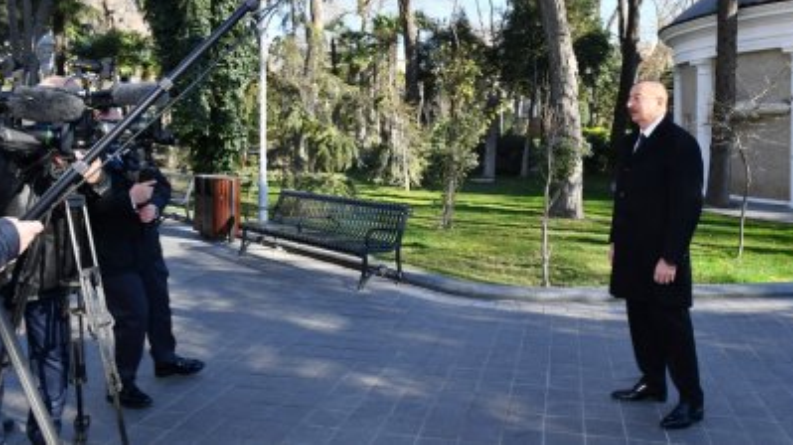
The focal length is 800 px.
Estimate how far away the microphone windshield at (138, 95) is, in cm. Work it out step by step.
Edges: (111, 98), (166, 95)
Real size ≈ 25.0 cm
Size in pixels = √((166 − 111)² + (98 − 95)²) = 55 px
Distance from the camera = focal length × real size / size in pixels = 800 × 25.0 / 55 = 363.6 cm
